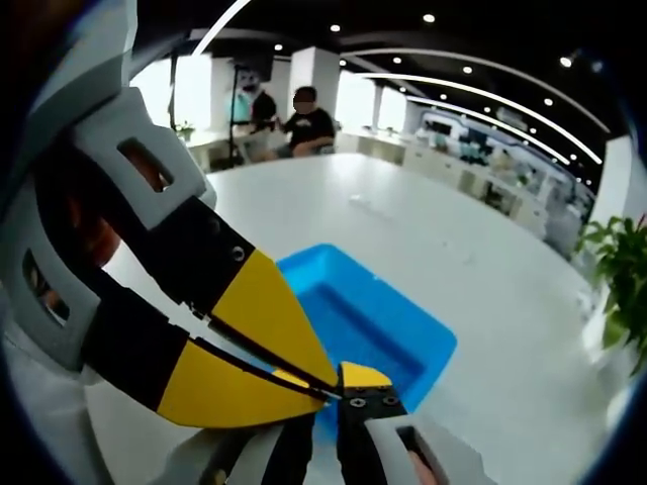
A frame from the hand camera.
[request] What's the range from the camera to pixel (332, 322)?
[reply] about 22.0 cm
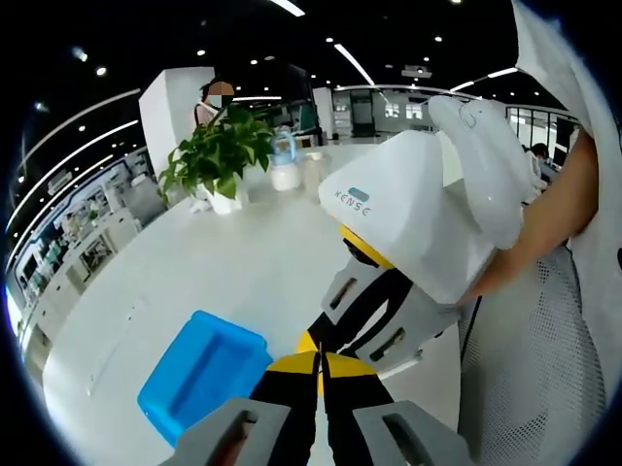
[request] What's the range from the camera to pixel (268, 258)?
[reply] about 39.7 cm
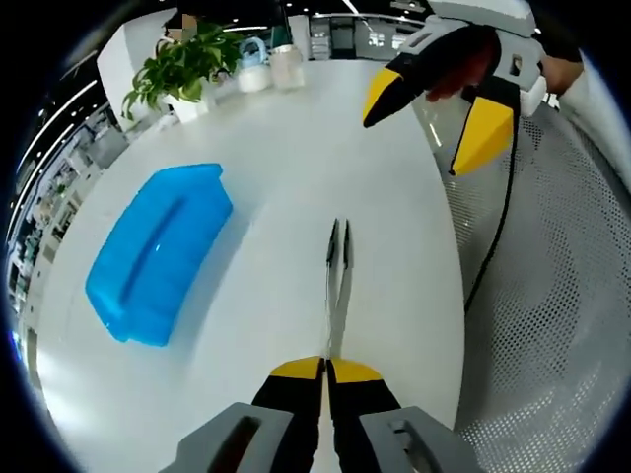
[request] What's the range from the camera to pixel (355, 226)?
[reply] about 17.9 cm
